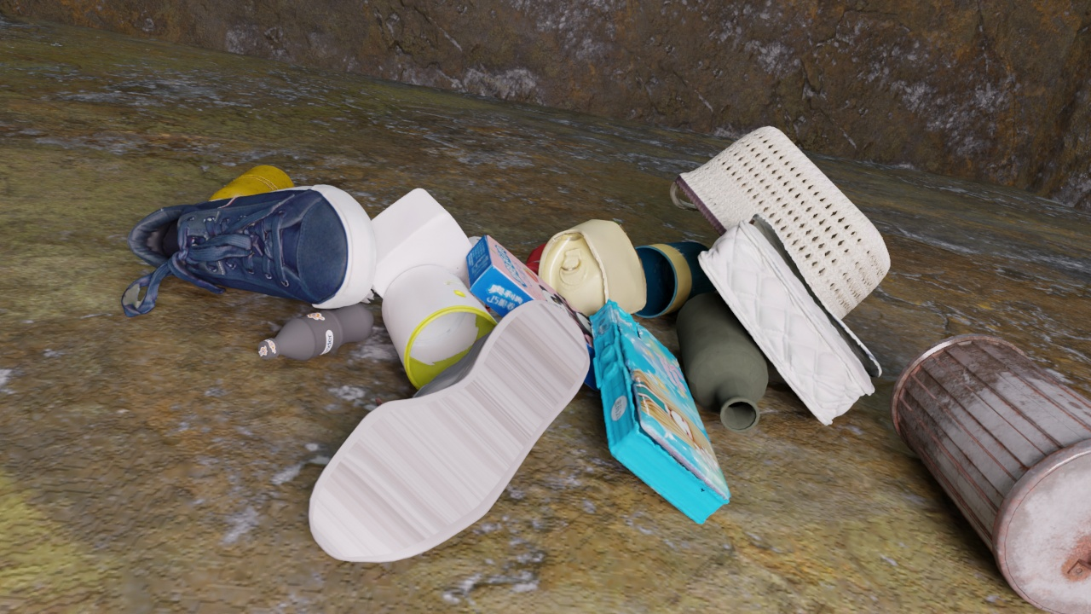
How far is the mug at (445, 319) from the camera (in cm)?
66.2
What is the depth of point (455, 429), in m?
0.475
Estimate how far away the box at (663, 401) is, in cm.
61.9
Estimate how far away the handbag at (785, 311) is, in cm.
71.8
